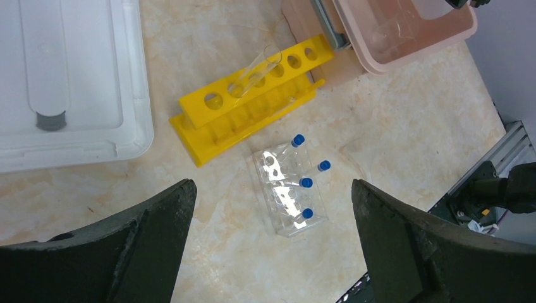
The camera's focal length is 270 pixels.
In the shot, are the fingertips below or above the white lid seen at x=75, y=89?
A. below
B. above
A
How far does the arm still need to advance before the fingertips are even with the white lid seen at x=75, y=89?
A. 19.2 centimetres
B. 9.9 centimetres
A
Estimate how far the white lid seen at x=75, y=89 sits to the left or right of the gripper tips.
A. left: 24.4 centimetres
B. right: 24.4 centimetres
A
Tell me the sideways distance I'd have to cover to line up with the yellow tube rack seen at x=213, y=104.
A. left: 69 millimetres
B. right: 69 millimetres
A
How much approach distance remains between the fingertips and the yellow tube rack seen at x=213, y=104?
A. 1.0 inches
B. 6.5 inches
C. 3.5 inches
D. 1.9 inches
B
